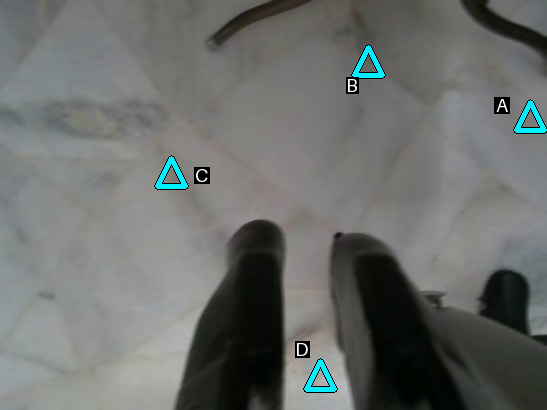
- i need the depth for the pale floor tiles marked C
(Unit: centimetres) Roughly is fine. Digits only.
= 66
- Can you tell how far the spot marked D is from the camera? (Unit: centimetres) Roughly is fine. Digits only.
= 62
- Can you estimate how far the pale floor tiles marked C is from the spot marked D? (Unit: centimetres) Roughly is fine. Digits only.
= 47
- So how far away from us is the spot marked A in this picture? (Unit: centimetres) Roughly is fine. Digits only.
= 62
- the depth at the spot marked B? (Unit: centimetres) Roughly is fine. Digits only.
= 65
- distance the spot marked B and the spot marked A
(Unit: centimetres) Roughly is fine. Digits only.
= 31
